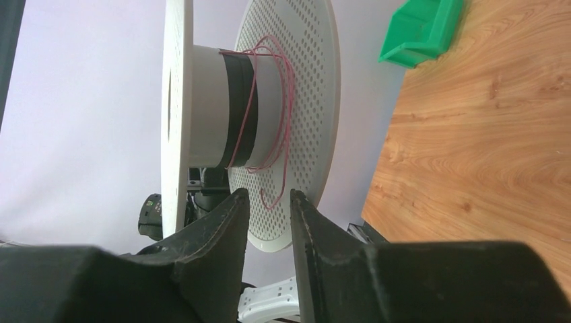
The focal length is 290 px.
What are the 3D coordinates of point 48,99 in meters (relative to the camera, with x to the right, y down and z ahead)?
(-0.574, -0.149, 0.700)

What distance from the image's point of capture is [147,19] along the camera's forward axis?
0.699 m

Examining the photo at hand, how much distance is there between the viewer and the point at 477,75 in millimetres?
438

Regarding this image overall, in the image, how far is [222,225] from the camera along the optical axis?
0.093 m

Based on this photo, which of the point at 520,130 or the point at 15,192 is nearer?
the point at 520,130

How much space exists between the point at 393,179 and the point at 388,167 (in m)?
0.047

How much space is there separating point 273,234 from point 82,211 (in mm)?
759

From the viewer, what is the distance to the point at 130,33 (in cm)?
69.9

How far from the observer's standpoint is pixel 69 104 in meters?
0.706

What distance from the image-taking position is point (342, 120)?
2.449ft

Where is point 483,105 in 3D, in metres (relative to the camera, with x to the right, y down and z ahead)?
(0.286, -0.078, 0.407)

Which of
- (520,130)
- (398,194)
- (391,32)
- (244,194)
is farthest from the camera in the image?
(391,32)

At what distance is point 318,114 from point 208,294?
3.65 inches

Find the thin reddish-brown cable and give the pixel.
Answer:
(291, 108)

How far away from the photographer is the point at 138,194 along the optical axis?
0.737 m

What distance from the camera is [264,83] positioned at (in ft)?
0.583

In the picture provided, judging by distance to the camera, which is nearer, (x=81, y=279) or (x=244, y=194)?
(x=81, y=279)

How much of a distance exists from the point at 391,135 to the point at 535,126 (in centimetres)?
36.8
